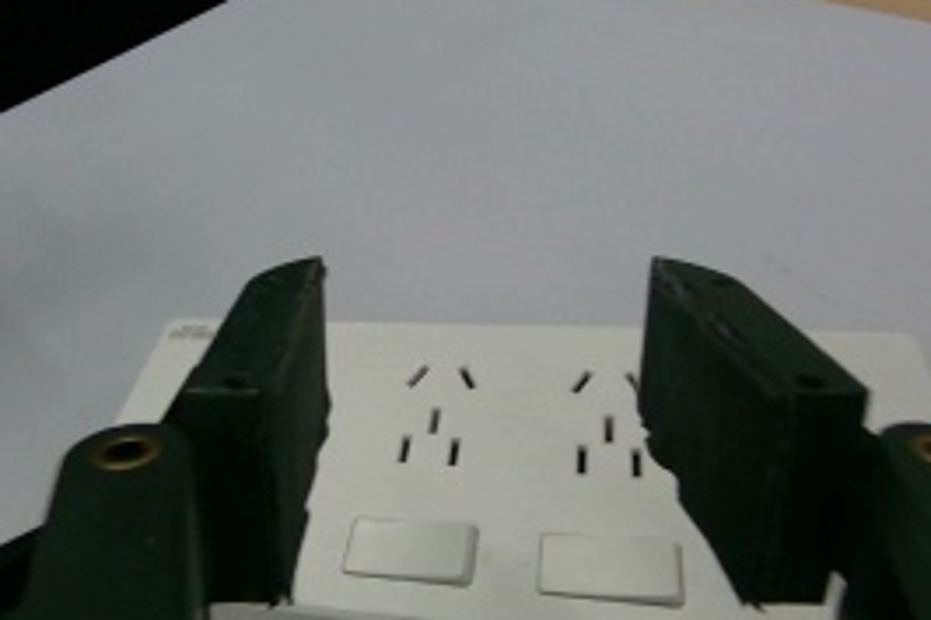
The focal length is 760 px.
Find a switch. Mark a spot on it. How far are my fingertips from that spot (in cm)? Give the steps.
Where the fingertips would meet: pixel (478, 310), depth ≈ 11.2 cm
Switch: pixel (411, 551), depth ≈ 17.1 cm
Forward = object depth − fingertip depth = 17.1 − 11.2 = 5.9 cm
Right of the fingertips ≈ -1.1 cm
Down from the fingertips ≈ 5.8 cm
Straight-line distance = √(forward² + right² + down²) = √(5.9² + (-1.1)² + 5.8²) = 8.3 cm
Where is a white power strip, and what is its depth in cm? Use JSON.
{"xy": [509, 558], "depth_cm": 16.6}
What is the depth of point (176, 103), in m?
0.393
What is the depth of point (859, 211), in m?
0.259
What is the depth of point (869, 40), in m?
0.335
